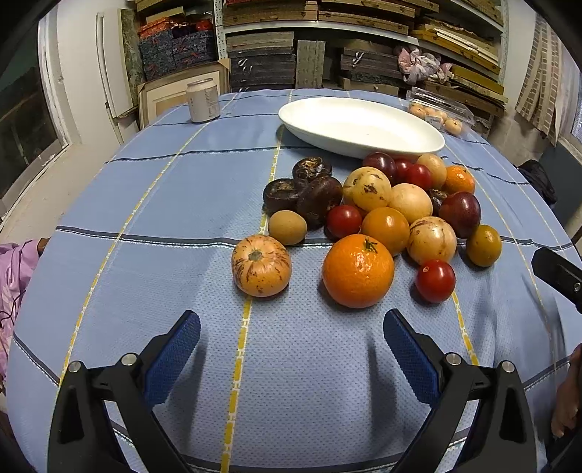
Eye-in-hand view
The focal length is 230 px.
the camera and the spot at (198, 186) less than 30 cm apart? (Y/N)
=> Y.
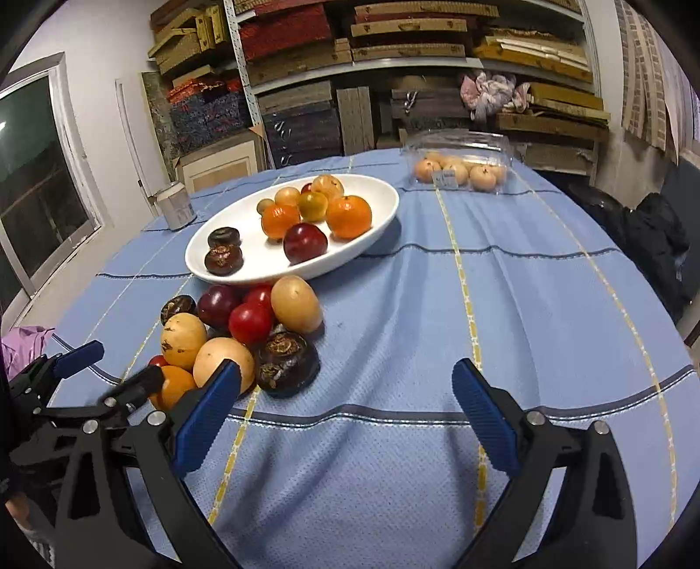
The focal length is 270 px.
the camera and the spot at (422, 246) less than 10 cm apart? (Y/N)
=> N.
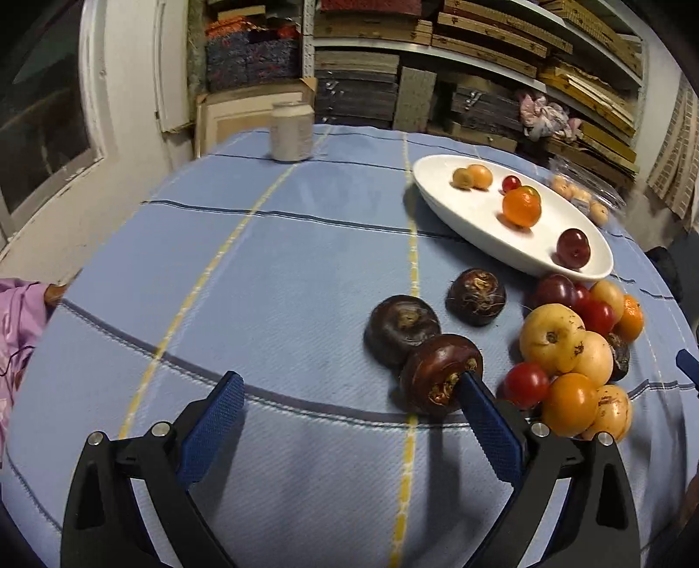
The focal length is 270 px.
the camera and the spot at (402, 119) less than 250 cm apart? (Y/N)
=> Y.
